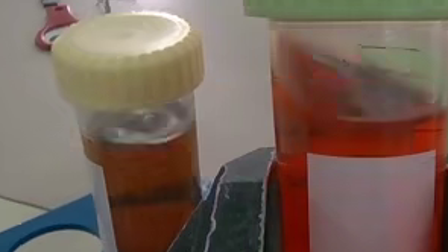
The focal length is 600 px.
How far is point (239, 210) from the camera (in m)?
0.074
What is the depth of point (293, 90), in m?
0.080
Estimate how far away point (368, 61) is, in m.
0.075
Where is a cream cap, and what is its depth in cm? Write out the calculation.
Pixel: (132, 61)
Endpoints: (54, 68), (203, 54)
Size in pixels = sqrt((203 - 54)^2 + (68 - 54)^2) = 150 px
Real size ≈ 3.3 cm
Depth = focal length * real size / size in pixels = 600 * 3.3 / 150 = 13.2 cm
